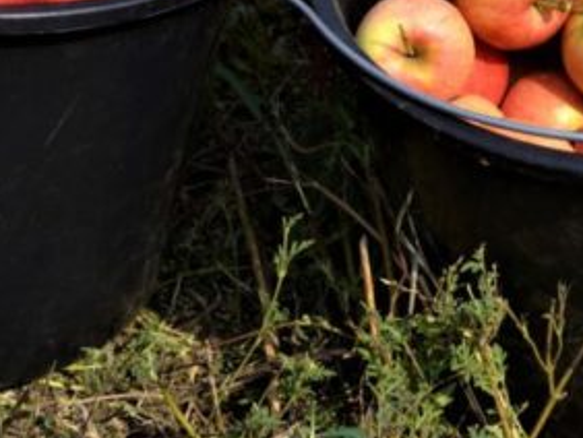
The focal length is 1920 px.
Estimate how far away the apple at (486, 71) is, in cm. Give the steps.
Edges: (500, 52), (482, 97)
True span ~ 7.3 cm
Span in pixels = sqrt((500 - 482)**2 + (97 - 52)**2) = 48 px
Depth = focal length * true span / span in pixels = 1920 * 7.3 / 48 = 292.0 cm
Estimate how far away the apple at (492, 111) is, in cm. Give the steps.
Edges: (461, 96), (567, 151)
True span ~ 16.6 cm
Span in pixels = sqrt((567 - 461)**2 + (151 - 96)**2) = 119 px
Depth = focal length * true span / span in pixels = 1920 * 16.6 / 119 = 267.8 cm
